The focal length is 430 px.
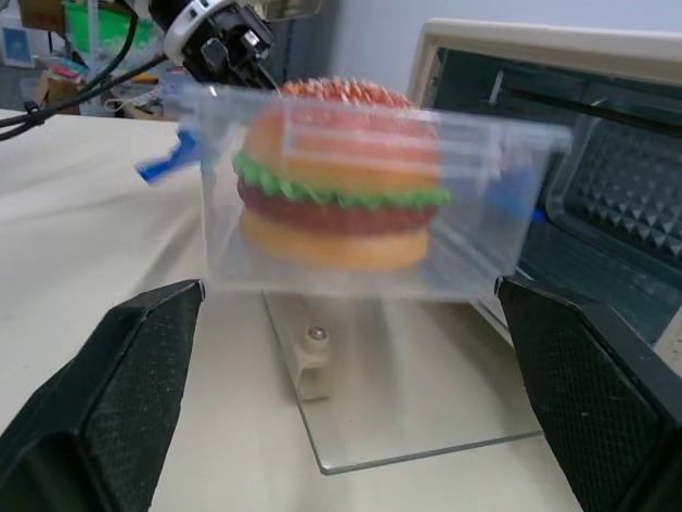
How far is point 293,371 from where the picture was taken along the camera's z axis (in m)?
0.217

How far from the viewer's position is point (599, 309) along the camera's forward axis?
7.3 cm

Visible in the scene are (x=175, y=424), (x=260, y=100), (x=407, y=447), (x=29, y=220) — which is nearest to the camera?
(x=175, y=424)

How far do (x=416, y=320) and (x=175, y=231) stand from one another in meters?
0.206

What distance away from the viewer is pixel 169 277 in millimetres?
292

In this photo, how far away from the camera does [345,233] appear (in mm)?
164

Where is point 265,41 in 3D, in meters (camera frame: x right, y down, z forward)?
(-0.054, -0.152, 0.301)

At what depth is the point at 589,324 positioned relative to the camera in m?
0.070

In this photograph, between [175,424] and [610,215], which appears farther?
[610,215]

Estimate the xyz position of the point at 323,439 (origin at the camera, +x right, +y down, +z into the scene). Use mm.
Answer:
(-8, 86, 198)

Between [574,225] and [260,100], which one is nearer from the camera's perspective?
[260,100]

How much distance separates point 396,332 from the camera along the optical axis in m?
0.278

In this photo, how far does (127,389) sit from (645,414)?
73mm

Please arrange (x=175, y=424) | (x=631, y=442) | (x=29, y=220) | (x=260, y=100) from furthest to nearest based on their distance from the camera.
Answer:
(x=29, y=220) > (x=260, y=100) > (x=175, y=424) > (x=631, y=442)

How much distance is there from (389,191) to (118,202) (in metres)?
0.309

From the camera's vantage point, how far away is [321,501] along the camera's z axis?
6.82 inches

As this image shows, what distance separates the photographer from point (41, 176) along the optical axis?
396 mm

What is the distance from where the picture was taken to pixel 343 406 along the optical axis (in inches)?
8.54

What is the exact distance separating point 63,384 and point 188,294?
3.3 centimetres

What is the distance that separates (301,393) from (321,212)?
0.339 feet

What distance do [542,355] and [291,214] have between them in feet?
0.344

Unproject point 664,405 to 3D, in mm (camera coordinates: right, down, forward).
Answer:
(42, 20, 56)

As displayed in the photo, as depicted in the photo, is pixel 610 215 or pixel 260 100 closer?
pixel 260 100
